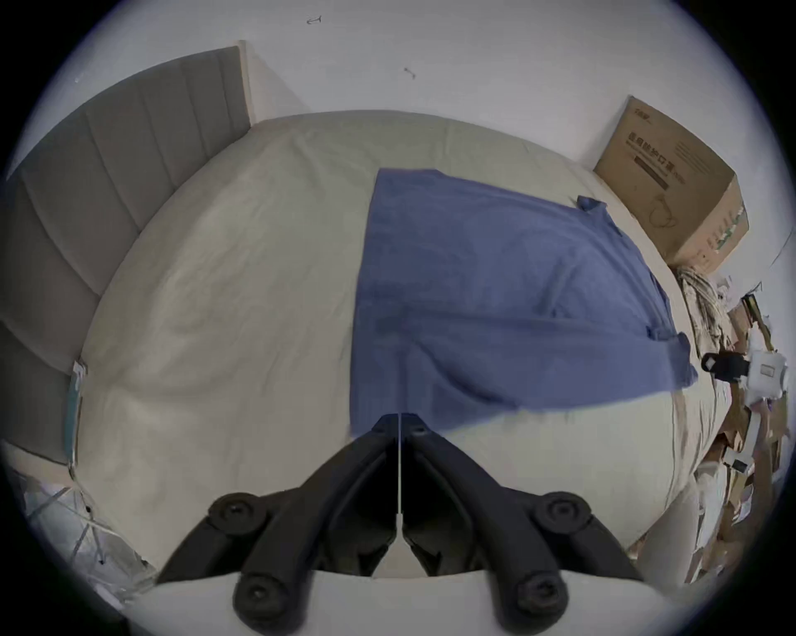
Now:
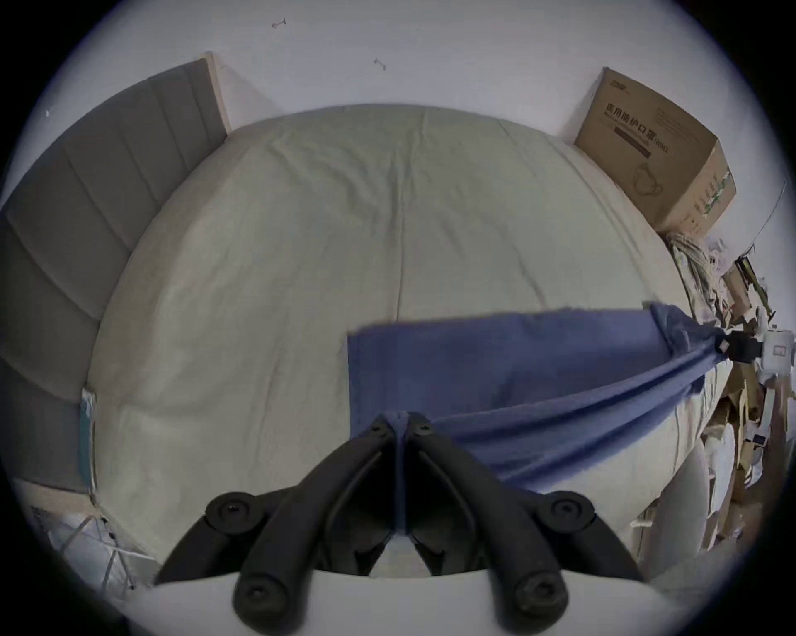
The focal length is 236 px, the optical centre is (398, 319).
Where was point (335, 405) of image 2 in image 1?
[332, 407]
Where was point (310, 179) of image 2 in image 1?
[330, 178]
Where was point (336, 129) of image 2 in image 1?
[360, 133]
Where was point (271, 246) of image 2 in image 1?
[284, 240]
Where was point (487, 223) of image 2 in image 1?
[502, 240]
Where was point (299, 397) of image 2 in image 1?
[296, 394]
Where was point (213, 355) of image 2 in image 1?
[213, 342]
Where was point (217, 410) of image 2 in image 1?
[210, 397]
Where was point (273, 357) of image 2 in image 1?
[273, 350]
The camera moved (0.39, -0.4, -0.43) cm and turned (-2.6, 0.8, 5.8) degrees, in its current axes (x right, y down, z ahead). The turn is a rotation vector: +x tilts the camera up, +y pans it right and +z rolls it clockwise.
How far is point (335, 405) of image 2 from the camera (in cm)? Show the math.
Match in image 1: (332, 407)
Lens distortion: small
With the camera's turn undone = (332, 407) rotated by (2.6, -0.8, -5.8) degrees = (338, 402)
Disparity in x = 338 - 335 = 3 px, too small to triangulate
Depth ≈ 18.4 cm
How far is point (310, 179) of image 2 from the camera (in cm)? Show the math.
Match in image 1: (330, 178)
Lens distortion: too large to triangulate
Depth ≈ 32.8 cm
